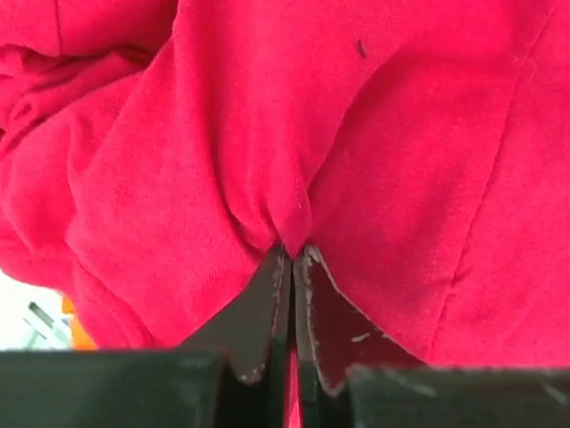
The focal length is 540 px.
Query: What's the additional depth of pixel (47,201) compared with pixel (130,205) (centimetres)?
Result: 3.6 centimetres
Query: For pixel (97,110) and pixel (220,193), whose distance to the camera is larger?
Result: Pixel (97,110)
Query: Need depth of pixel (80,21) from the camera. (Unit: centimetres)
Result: 16.2 centimetres
